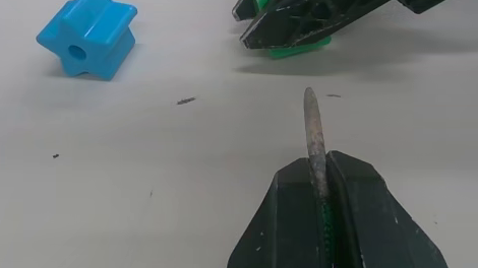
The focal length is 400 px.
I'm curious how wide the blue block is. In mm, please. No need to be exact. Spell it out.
Thirty-one millimetres.
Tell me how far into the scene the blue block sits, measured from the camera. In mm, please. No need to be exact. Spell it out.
One hundred fifty-seven millimetres.
